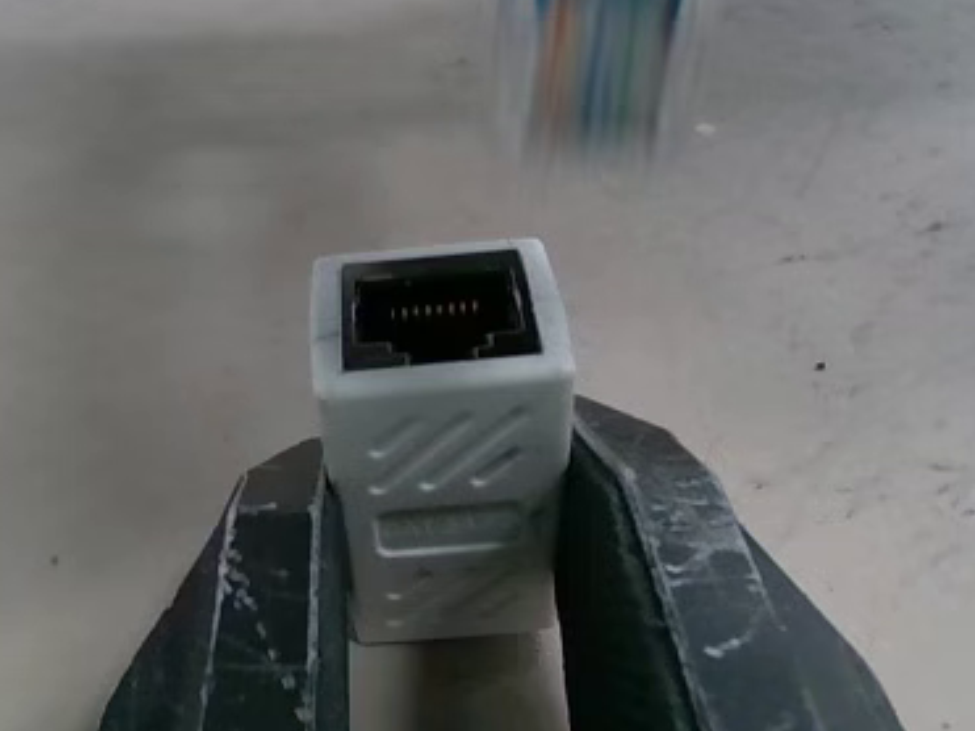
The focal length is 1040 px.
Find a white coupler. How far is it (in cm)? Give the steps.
Location: (442, 427)
Endpoints: (325, 453), (571, 431)
Apparent size = √((571 - 325)² + (453 - 431)²) = 247 px
Real size ≈ 1.9 cm
Depth = focal length · real size / apparent size = 1040 · 1.9 / 247 = 8.0 cm
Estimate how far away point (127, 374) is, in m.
0.115
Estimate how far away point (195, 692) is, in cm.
6.4
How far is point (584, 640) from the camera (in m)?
0.079
